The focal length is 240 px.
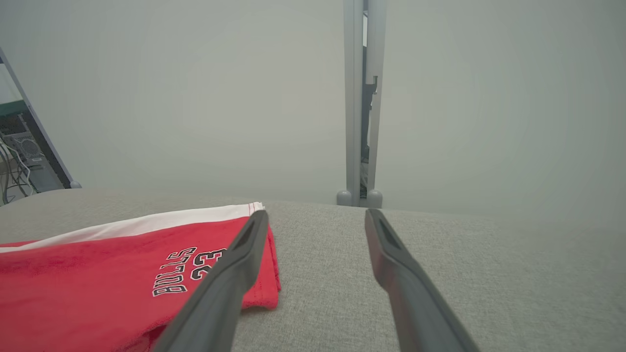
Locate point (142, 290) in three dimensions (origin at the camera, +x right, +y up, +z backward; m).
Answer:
(-0.142, -0.078, -0.197)

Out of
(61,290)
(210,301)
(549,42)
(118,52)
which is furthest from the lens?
(118,52)

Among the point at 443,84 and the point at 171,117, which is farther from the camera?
the point at 171,117

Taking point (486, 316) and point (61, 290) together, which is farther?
point (61, 290)

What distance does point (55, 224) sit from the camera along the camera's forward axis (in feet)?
1.072

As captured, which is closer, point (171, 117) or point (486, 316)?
point (486, 316)

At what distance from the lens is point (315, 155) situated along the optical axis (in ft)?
1.959

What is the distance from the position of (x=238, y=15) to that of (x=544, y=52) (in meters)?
0.572

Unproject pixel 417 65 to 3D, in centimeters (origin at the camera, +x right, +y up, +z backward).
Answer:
(20.2, 25.2, -46.0)

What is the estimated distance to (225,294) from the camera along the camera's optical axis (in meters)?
0.067

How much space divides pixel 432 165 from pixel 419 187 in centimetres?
6.2

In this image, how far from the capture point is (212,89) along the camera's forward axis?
0.570m

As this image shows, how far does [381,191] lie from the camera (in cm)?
61.8

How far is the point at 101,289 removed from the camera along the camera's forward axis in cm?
19.7

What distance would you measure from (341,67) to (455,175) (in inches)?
13.69

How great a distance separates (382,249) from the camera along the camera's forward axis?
0.085 metres

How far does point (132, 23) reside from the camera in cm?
53.0

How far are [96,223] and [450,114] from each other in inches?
24.95

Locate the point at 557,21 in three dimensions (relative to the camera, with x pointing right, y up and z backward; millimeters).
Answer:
(407, 290, -370)

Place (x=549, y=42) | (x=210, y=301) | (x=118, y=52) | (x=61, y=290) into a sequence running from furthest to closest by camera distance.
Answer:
1. (x=118, y=52)
2. (x=549, y=42)
3. (x=61, y=290)
4. (x=210, y=301)

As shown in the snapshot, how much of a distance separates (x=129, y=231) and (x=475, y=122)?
1.974 ft

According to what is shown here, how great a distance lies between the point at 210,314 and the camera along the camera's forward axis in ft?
0.199

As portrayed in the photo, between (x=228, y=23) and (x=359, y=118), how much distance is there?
34.0 centimetres
